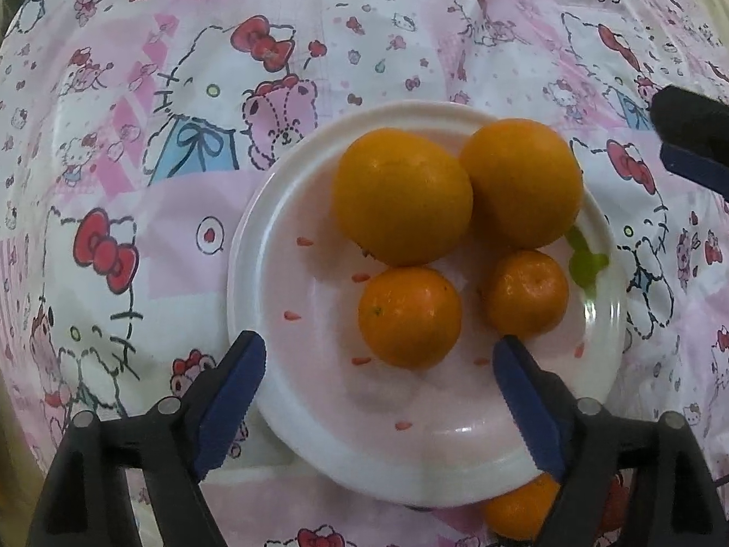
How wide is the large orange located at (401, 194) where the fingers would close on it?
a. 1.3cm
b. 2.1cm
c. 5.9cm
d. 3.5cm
c
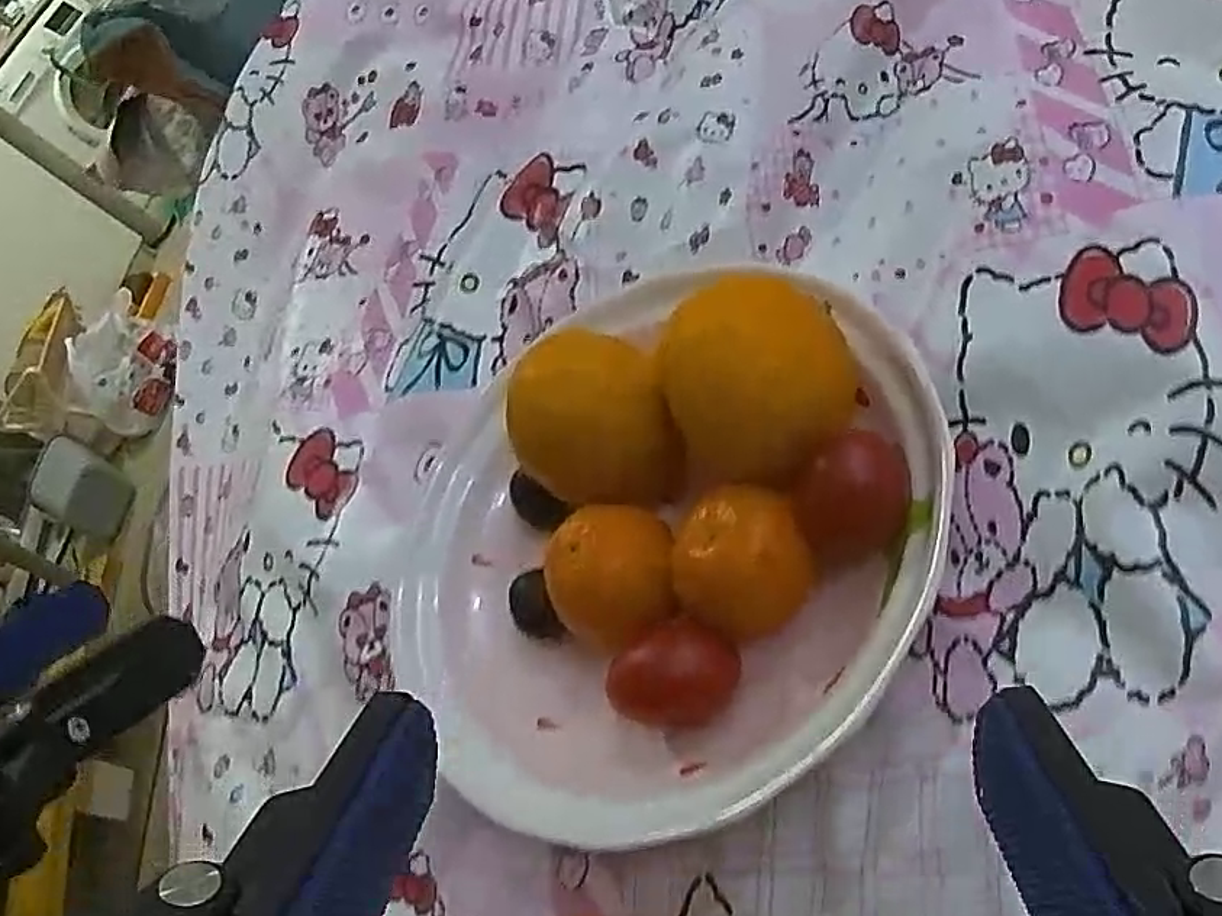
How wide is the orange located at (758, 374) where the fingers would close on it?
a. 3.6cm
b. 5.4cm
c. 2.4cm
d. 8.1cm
b
